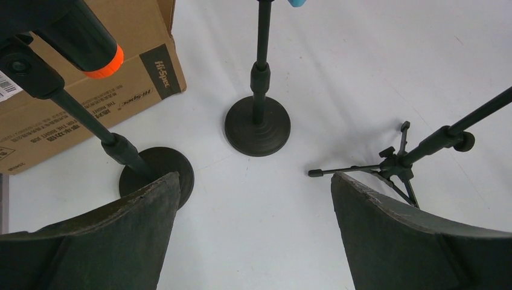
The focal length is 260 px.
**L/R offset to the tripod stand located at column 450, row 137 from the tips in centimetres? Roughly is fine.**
Right: 20 cm

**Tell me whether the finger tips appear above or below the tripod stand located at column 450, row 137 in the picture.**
Below

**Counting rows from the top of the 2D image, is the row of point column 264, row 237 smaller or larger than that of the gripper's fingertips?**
Larger

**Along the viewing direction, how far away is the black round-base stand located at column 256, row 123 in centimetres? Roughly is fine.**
~42 cm

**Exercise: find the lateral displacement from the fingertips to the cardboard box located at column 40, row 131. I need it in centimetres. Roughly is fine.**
Left: 29 cm

